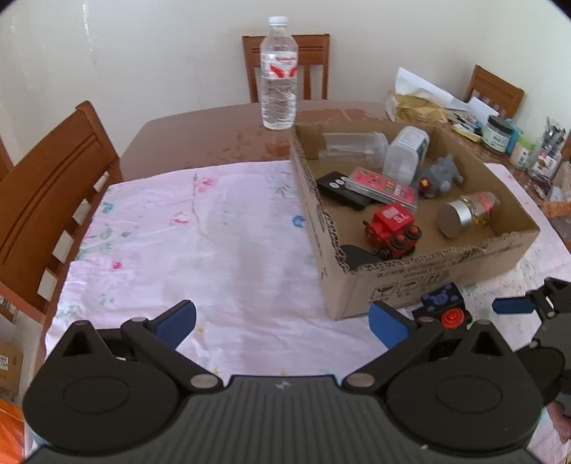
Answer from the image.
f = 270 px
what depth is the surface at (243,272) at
Approximately 10.1 inches.
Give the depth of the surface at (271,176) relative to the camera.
The camera is 14.3 inches from the surface at (271,176).
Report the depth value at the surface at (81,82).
Looks like 33.7 inches.
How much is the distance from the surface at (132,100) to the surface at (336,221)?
Roughly 49.9 inches in a straight line.
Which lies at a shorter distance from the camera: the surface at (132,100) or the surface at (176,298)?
That's the surface at (176,298).
